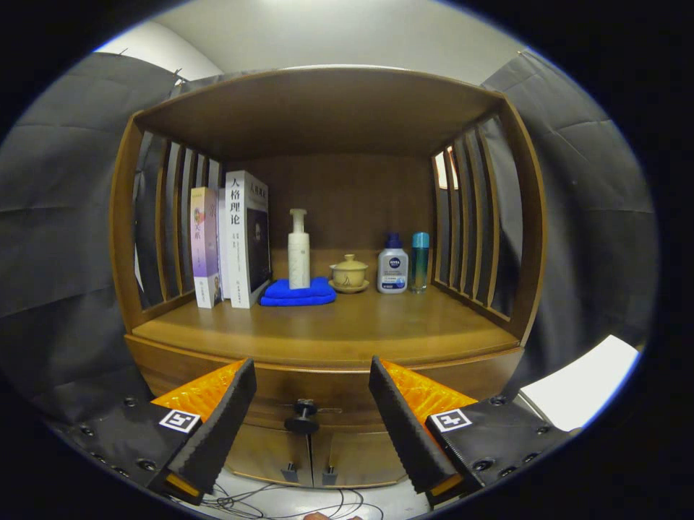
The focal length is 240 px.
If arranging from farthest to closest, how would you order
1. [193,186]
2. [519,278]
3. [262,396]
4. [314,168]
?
[314,168] > [193,186] > [519,278] > [262,396]

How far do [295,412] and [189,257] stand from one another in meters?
0.370

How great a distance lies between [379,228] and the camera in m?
0.562

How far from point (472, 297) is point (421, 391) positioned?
33.8 centimetres

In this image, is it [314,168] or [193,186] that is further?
[314,168]

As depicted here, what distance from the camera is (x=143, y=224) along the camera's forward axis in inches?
26.69

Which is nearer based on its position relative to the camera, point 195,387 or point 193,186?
point 195,387

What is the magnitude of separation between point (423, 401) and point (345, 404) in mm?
172

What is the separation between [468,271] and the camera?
0.409 metres

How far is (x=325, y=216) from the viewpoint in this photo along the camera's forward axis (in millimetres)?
555

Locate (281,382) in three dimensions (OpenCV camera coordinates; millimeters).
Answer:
(-65, 149, 212)

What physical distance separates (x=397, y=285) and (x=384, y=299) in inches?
2.02

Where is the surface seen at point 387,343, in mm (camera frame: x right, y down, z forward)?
(51, 114, 266)

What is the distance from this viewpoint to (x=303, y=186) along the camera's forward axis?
1.788 feet

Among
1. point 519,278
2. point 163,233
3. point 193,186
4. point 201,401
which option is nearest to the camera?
point 201,401

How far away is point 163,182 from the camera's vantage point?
293mm

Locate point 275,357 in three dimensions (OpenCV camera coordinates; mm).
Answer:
(-73, 119, 222)

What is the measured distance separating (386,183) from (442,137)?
0.199 metres

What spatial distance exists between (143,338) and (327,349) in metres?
0.255

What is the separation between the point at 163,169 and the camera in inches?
11.18

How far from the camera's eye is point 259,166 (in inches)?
20.95

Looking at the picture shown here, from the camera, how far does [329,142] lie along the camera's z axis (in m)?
0.459
